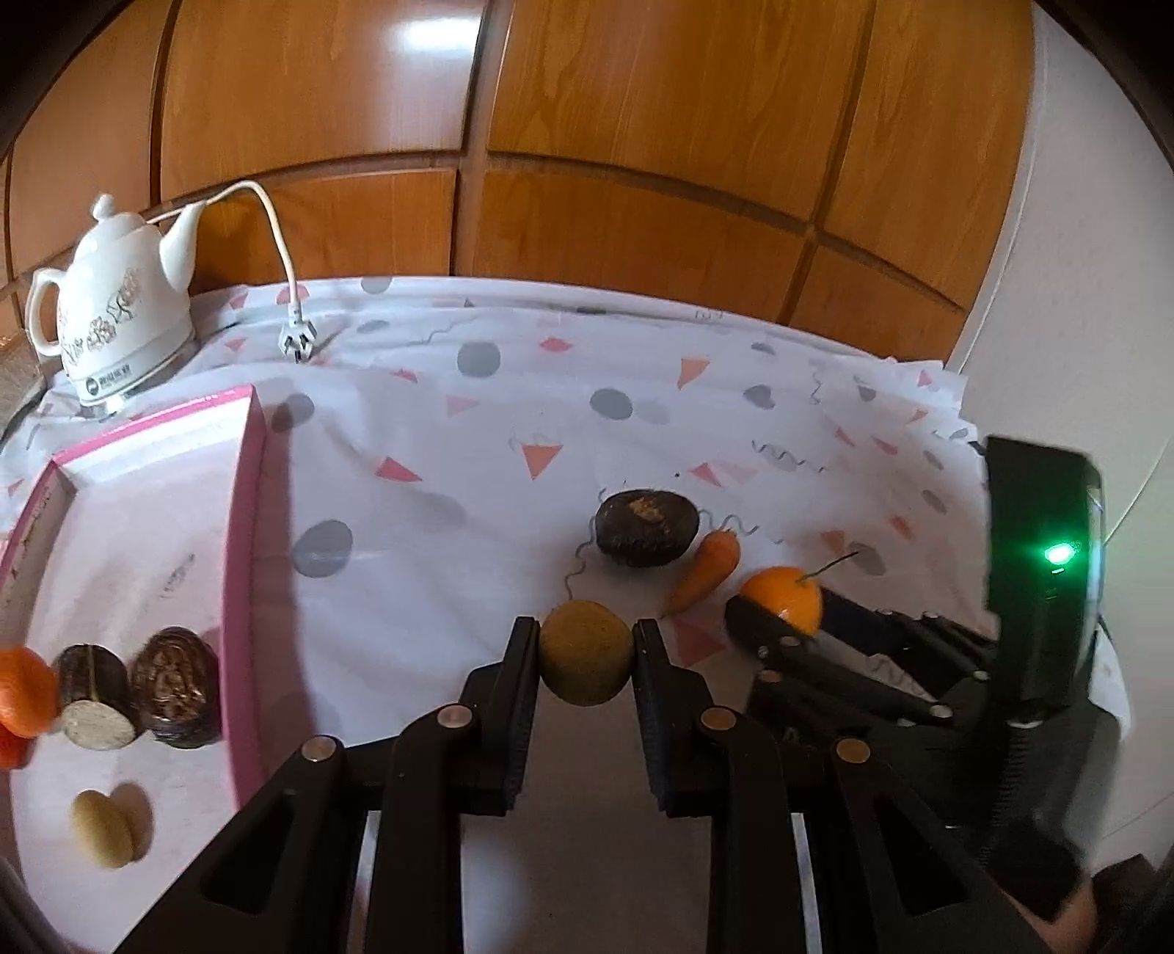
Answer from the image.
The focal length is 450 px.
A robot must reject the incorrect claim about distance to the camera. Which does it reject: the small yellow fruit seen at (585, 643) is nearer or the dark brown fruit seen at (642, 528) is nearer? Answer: the dark brown fruit is nearer
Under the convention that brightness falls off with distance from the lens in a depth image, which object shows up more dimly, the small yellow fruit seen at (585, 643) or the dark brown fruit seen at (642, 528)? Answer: the dark brown fruit
